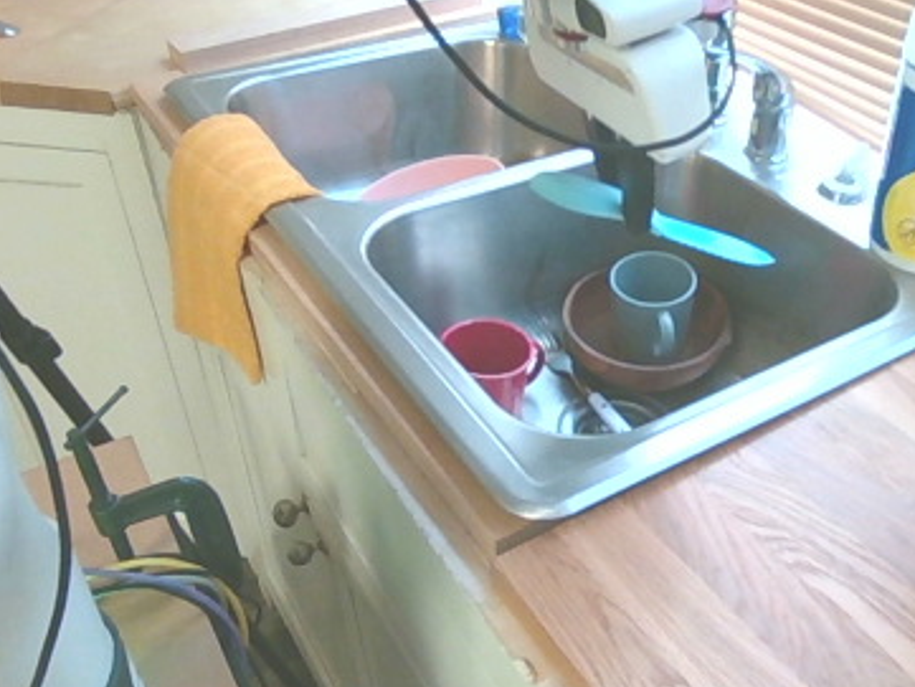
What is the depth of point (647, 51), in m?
0.591
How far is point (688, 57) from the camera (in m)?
0.598
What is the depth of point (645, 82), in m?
0.595
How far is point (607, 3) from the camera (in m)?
0.585
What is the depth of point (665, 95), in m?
0.600
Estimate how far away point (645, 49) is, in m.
0.592
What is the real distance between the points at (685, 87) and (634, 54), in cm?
3.8
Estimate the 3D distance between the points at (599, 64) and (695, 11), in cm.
8.6
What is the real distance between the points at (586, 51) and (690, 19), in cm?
9.3
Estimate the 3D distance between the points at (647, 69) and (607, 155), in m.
0.147
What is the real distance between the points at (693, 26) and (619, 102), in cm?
7.5
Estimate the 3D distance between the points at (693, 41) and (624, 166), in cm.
13.1
